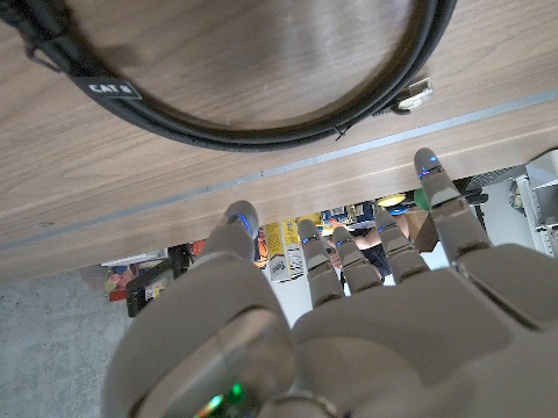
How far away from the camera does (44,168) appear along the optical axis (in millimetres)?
224

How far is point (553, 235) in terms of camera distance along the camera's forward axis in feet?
4.882

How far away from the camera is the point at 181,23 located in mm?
118

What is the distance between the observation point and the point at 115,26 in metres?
0.118

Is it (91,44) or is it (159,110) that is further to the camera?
(159,110)

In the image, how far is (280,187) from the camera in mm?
342

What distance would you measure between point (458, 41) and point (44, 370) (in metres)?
1.237

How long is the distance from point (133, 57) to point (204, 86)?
33 mm

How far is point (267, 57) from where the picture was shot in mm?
138

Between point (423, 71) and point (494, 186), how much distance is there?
7.778 feet

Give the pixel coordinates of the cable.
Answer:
(235, 139)

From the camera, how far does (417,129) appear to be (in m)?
0.231

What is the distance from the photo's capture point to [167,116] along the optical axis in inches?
6.61

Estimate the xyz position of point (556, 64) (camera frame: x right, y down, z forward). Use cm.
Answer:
(19.8, -9.5, 16.0)

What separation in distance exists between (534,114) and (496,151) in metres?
0.102

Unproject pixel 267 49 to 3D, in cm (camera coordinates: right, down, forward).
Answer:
(-0.4, -7.2, 13.3)

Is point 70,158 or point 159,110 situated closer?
point 159,110

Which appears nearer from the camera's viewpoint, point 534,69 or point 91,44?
point 91,44
